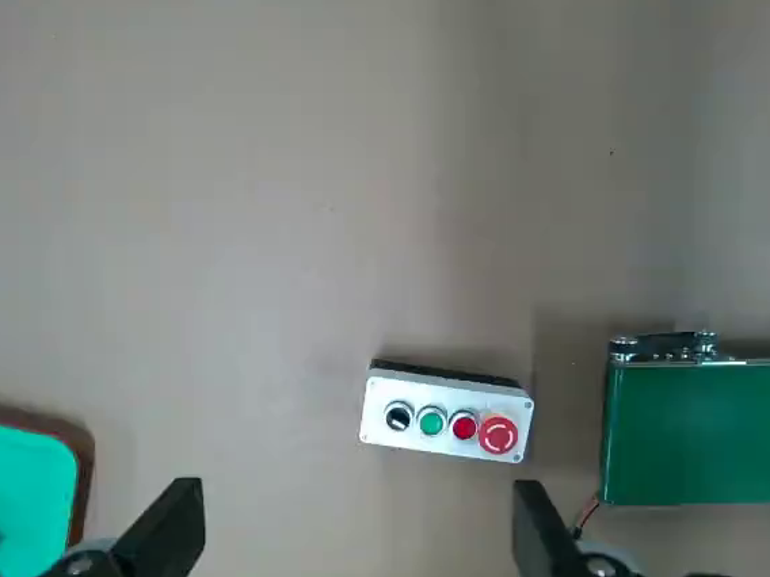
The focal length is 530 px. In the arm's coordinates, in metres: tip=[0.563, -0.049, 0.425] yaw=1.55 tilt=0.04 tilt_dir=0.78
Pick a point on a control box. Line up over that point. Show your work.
Control box: pixel (419, 408)
Where the gripper would land: (378, 304)
Offset right in the picture ~ 0.042 m
Offset up in the picture ~ -0.098 m
Picture right, in the arm's axes = (cos(yaw), sin(yaw)) = (cos(1.55), sin(1.55)) = (0.021, 1.000)
Picture up, in the arm's axes = (-sin(yaw), cos(yaw)) = (-1.000, 0.021)
Move = offset right * picture right + offset up * picture up = 0.042 * (0.021, 1.000) + (-0.098) * (-1.000, 0.021) = (0.099, 0.040) m
New position = tip + move = (0.563, -0.049) + (0.099, 0.040) = (0.662, -0.009) m
Length of the move = sqrt(0.099**2 + 0.040**2) = 0.107 m
Already lined up (within 0.02 m)? 0.107 >= 0.02, so no
